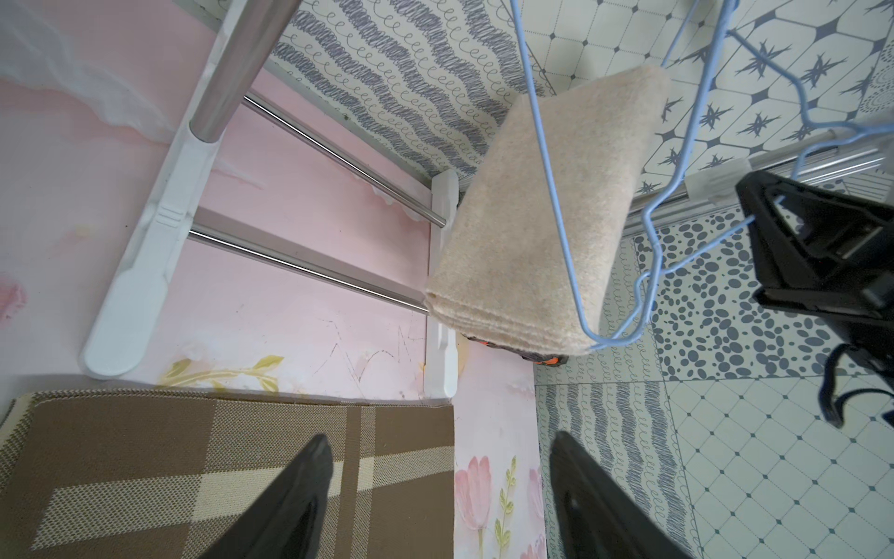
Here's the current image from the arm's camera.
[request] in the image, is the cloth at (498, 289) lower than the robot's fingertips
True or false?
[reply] false
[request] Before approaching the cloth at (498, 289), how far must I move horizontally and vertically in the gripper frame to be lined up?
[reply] right 0.054 metres, then down 0.060 metres
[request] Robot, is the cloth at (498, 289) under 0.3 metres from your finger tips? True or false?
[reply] true
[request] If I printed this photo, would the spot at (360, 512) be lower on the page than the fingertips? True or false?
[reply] true
